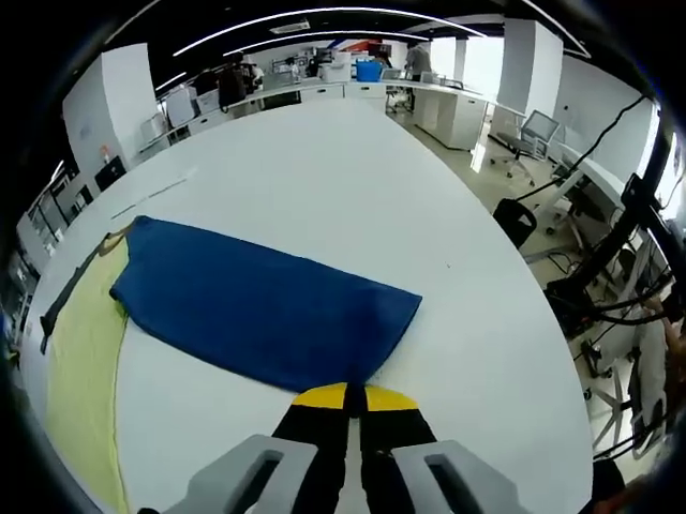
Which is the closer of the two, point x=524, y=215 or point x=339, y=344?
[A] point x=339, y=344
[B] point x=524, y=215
A
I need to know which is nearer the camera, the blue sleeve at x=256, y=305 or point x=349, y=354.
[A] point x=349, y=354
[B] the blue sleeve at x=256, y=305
A
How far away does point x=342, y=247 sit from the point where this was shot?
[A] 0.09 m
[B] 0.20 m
B
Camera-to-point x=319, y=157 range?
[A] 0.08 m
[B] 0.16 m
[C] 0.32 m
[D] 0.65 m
C
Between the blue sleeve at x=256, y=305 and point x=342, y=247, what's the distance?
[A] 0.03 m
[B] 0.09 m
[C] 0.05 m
B
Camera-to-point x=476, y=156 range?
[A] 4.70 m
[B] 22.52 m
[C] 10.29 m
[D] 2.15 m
D
